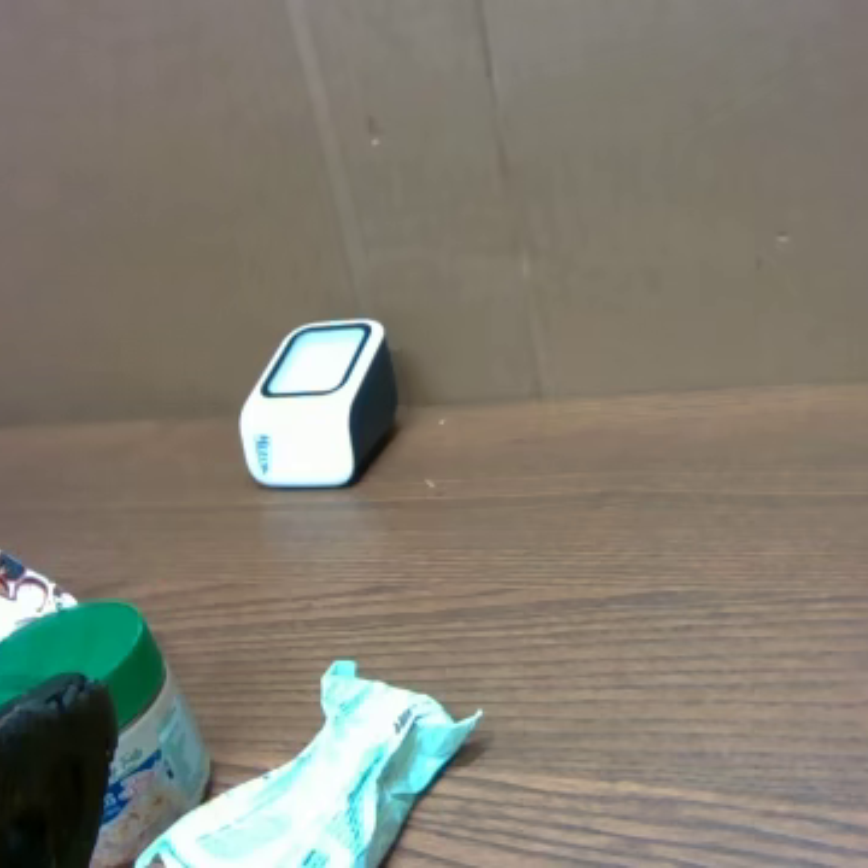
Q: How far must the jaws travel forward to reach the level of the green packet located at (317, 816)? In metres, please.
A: 0.122m
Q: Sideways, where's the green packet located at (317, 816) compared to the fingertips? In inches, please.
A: 2.8in left
